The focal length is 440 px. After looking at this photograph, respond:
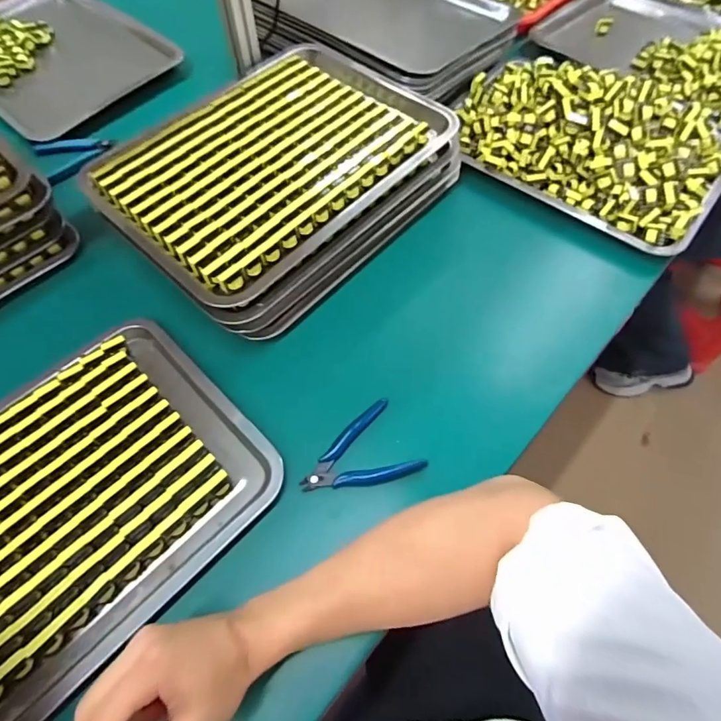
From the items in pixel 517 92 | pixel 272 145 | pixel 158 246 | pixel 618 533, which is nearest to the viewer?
pixel 618 533

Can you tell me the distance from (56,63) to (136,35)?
0.624 ft

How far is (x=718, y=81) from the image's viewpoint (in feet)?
2.15

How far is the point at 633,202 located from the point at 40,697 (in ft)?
2.50

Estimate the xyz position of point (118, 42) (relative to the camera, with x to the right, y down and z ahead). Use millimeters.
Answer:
(-478, -630, 862)

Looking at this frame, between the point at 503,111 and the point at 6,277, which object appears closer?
the point at 6,277

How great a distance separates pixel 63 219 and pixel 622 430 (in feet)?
4.53

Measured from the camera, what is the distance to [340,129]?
0.53 m

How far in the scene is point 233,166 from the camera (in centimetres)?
50.4

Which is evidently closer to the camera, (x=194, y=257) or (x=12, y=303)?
(x=194, y=257)

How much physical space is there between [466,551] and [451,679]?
0.25m

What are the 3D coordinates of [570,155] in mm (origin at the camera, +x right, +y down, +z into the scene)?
(270, -263, 559)

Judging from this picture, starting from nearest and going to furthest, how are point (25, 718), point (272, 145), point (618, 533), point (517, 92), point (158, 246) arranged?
1. point (618, 533)
2. point (25, 718)
3. point (158, 246)
4. point (272, 145)
5. point (517, 92)

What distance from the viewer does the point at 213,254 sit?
44.5cm

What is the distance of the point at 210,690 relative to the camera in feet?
0.94

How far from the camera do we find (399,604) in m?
0.33

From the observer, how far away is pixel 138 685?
0.900 feet

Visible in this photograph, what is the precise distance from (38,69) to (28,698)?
91.7 cm

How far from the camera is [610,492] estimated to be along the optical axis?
3.548ft

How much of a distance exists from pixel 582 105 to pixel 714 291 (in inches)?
48.89

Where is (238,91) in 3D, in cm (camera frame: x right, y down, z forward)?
(-15.6, -34.4, 55.7)

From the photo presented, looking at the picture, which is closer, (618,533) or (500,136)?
(618,533)

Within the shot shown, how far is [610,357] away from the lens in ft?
3.97
